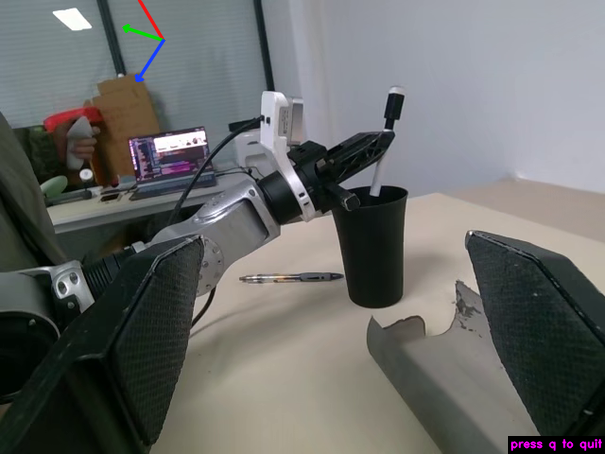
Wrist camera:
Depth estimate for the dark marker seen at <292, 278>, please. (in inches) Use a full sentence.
The dark marker seen at <292, 278> has a depth from the camera of 19.1 in.
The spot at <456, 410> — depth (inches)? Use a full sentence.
The distance between the lens and the spot at <456, 410> is 8.7 in.
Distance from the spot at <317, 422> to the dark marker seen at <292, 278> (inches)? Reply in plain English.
Straight-line distance, the dark marker seen at <292, 278> to the spot at <317, 422>: 9.1 in.
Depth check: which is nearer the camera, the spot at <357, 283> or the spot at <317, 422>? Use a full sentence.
Of the spot at <357, 283> and the spot at <317, 422>, the one in front from the camera's view is the spot at <317, 422>.
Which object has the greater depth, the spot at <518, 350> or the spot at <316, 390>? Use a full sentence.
Between the spot at <518, 350> and the spot at <316, 390>, the more distant from the lens is the spot at <316, 390>.
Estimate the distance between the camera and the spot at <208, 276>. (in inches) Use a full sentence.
From the viewpoint of this photo, the spot at <208, 276> is 12.9 in away.
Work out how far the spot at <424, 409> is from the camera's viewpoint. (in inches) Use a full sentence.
The z-distance from the camera to the spot at <424, 409> is 9.8 in.
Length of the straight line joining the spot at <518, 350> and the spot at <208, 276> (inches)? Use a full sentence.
The 3D distance between the spot at <518, 350> and the spot at <208, 276> comes to 11.0 in.
